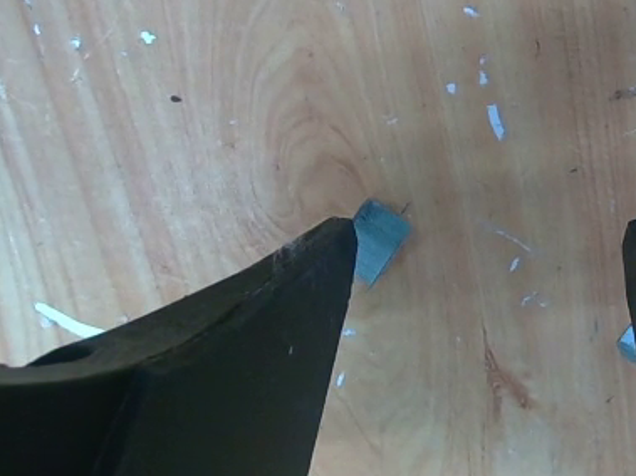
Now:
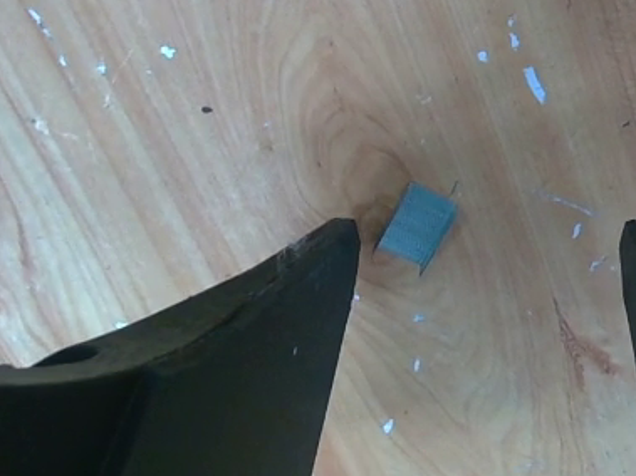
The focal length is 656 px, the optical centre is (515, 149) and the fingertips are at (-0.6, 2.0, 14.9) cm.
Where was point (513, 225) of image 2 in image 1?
[456, 251]
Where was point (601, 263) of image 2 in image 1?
[532, 299]
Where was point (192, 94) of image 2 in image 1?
[163, 82]
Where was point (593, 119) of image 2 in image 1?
[544, 161]
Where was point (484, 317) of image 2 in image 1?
[414, 339]
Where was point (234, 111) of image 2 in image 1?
[202, 104]
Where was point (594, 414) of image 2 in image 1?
[506, 448]
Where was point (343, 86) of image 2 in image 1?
[314, 96]
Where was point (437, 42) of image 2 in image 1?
[411, 68]
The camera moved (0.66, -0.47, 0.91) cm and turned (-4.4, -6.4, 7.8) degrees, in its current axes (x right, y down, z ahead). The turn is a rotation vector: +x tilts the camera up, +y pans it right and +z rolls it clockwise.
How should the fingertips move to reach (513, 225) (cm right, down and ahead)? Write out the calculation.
In image 1: (456, 251)
Lens distortion: small
With the camera's turn undone = (456, 251) rotated by (4.4, 6.4, -7.8) degrees = (540, 202)
Parallax in x = 540 - 513 = 27 px
Pixels from centre = 540 - 515 = 25 px
Depth = (focal length × move right - pixels from centre × move ahead) / parallax = (656 × 0.66 - 25 × 0.91) / 27 = (432.96 - 22.75) / 27 = 410.21 / 27 = 15.2 cm
Right of the camera = (x - centre x) × depth / focal length = (513 - 515) × 15.2 / 656 = 0.0 cm
Down from the camera = (y - centre y) × depth / focal length = (225 - 149) × 15.2 / 656 = 1.8 cm
From the fingertips = (right, down, depth) - fingertips = (0.0, 1.8, 15.2) - (-0.6, 2.0, 14.9) = (0.6, -0.2, 0.3) cm
Between the fingers? yes
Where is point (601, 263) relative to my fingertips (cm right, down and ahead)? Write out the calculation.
In image 1: (532, 299)
Lens distortion: small
With the camera's turn undone = (532, 299) rotated by (4.4, 6.4, -7.8) degrees = (622, 240)
Parallax in y = 240 - 263 = -23 px
Pixels from centre = 240 - 149 = 91 px
Depth = (focal length × move down - pixels from centre × move ahead) / parallax = (656 × (-0.47) - 91 × 0.91) / (-23) = (-308.32 - 82.81) / (-23) = -391.13 / (-23) = 17.0 cm
Right of the camera = (x - centre x) × depth / focal length = (601 - 515) × 17.0 / 656 = 2.2 cm
Down from the camera = (y - centre y) × depth / focal length = (263 - 149) × 17.0 / 656 = 3.0 cm
From the fingertips = (right, down, depth) - fingertips = (2.2, 3.0, 17.0) - (-0.6, 2.0, 14.9) = (2.8, 1.0, 2.1) cm
Between the fingers? no
